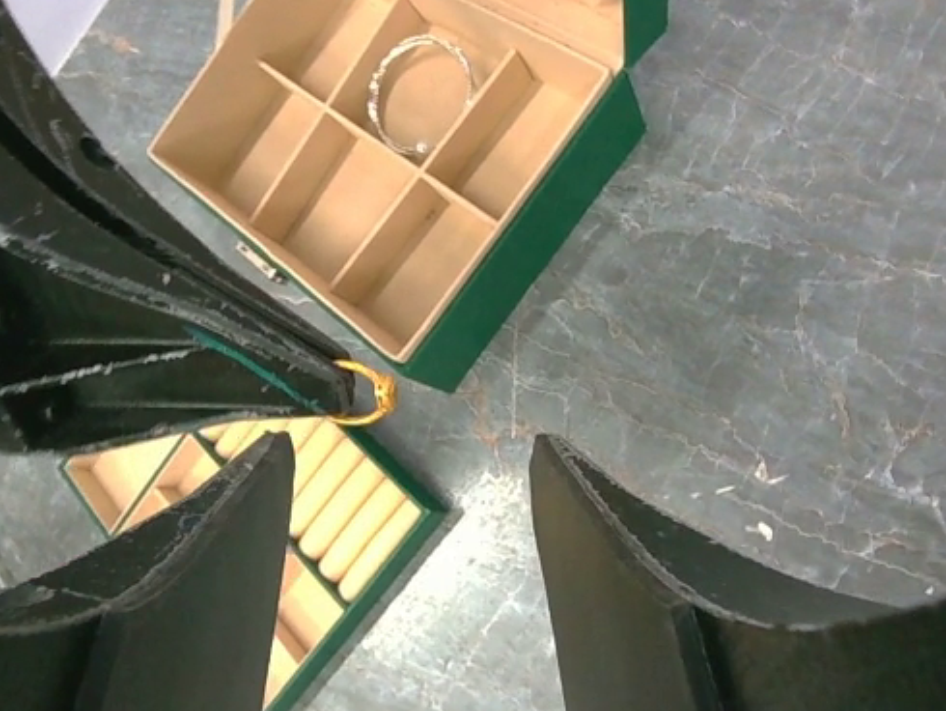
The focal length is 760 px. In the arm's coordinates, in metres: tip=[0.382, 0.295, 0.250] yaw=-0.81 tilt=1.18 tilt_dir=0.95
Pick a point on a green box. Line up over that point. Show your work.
Green box: pixel (421, 250)
Where the gripper would land: (617, 513)
Gap right in the image ≈ -0.096 m
Gap up in the image ≈ 0.147 m
Image right, in the arm's axes = (cos(yaw), sin(yaw)) = (cos(-0.81), sin(-0.81)) = (0.689, -0.724)
Image up, in the arm's axes = (-sin(yaw), cos(yaw)) = (0.724, 0.689)
Move = gap right · image right + gap up · image up = -0.096 · (0.689, -0.724) + 0.147 · (0.724, 0.689) = (0.040, 0.171) m
Goal = tip + move = (0.382, 0.295) + (0.040, 0.171) = (0.422, 0.466) m
Distance to move = √(0.040² + 0.171²) = 0.176 m
Lined up before moving (within 0.02 m)? 0.176 ≥ 0.02, so no
